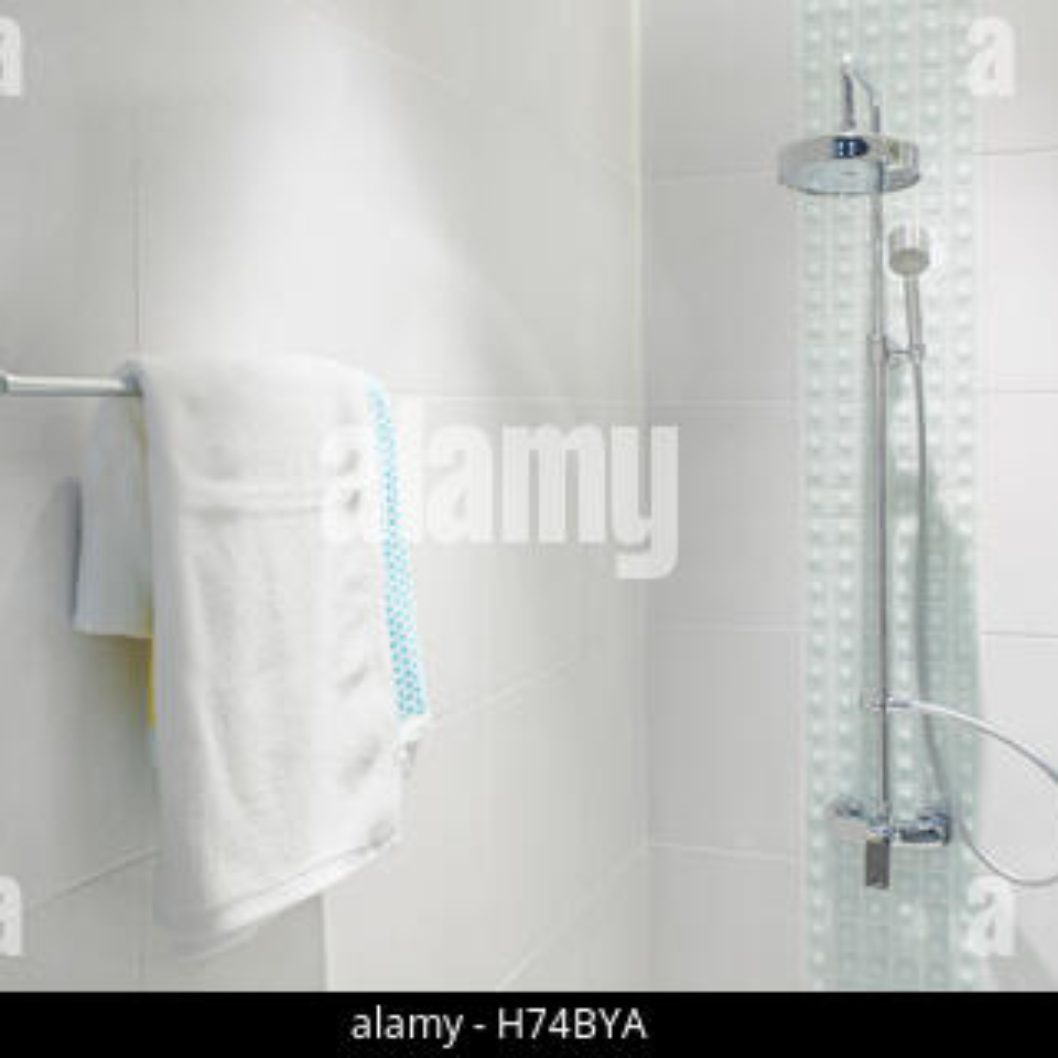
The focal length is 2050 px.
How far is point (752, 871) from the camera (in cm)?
322.8
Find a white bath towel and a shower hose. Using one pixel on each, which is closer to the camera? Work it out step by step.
White bath towel: at (256, 623), depth ≈ 202.1 cm
Shower hose: at (963, 719), depth ≈ 298.4 cm
Compare the depths: 202.1 < 298.4
Closer to the camera: white bath towel
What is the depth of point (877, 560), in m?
3.036
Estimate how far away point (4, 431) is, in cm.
193.5
